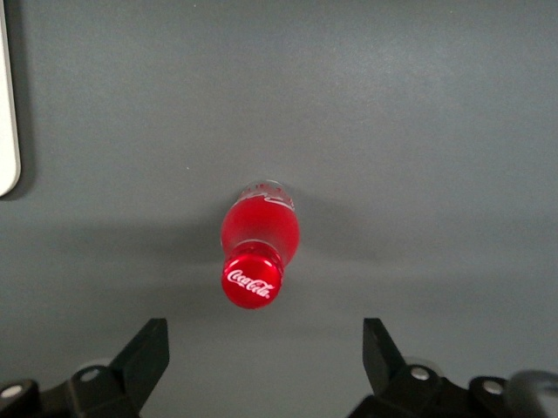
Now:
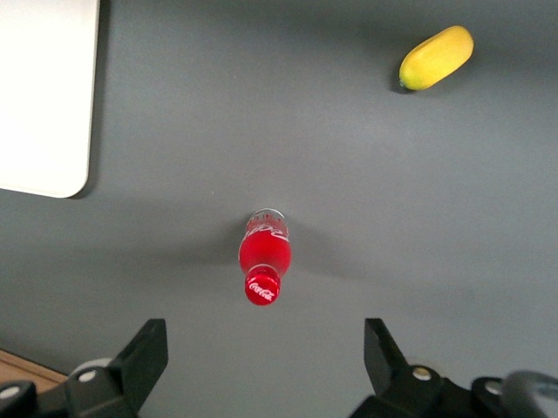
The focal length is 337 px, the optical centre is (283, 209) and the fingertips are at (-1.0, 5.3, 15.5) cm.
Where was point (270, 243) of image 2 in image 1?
[264, 210]
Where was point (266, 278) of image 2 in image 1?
[257, 259]
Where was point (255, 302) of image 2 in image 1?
[242, 303]
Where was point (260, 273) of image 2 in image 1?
[247, 252]
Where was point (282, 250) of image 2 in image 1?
[283, 220]
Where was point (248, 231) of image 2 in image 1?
[234, 203]
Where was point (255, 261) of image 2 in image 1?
[240, 236]
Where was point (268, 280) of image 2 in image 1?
[260, 264]
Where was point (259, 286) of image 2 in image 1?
[245, 276]
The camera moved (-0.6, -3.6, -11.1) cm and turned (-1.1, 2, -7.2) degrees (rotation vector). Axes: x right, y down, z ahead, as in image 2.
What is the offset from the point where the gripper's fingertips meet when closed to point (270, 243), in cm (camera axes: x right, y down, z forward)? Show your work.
In image 1: (264, 210)
Lens distortion: small
Corrected for the turn = (264, 210) rotated by (1.1, -2, 7.2) degrees = (253, 200)
Parallax in y = 200 - 243 = -43 px
Pixels from centre = 200 - 209 = -9 px
Depth = (focal length * move down - pixels from centre * move ahead) / parallax = (337 * (-3.6) - (-9) * (-11.1)) / (-43) = (-1213.2 - 99.9) / (-43) = -1313.1 / (-43) = 30.5 cm
Right of the camera = (x - centre x) * depth / focal length = (270 - 283) * 30.5 / 337 = -1.2 cm
Down from the camera = (y - centre y) * depth / focal length = (243 - 209) * 30.5 / 337 = 3.1 cm
From the fingertips = (right, down, depth) - fingertips = (-1.2, 3.1, 30.5) - (-1.0, 5.3, 15.5) = (-0.2, -2.2, 15.0) cm
Would closing now pinch that exact spot? no
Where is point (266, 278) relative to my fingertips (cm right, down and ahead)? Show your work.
In image 1: (257, 259)
Lens distortion: small
Corrected for the turn = (257, 259) rotated by (1.1, -2, 7.2) degrees = (240, 248)
Parallax in y = 248 - 278 = -30 px
Pixels from centre = 248 - 209 = 39 px
Depth = (focal length * move down - pixels from centre * move ahead) / parallax = (337 * (-3.6) - 39 * (-11.1)) / (-30) = (-1213.2 - (-432.9)) / (-30) = -780.3 / (-30) = 26.0 cm
Right of the camera = (x - centre x) * depth / focal length = (266 - 283) * 26.0 / 337 = -1.3 cm
Down from the camera = (y - centre y) * depth / focal length = (278 - 209) * 26.0 / 337 = 5.3 cm
From the fingertips = (right, down, depth) - fingertips = (-1.3, 5.3, 26.0) - (-1.0, 5.3, 15.5) = (-0.3, 0.0, 10.5) cm
Would closing now pinch that exact spot? no
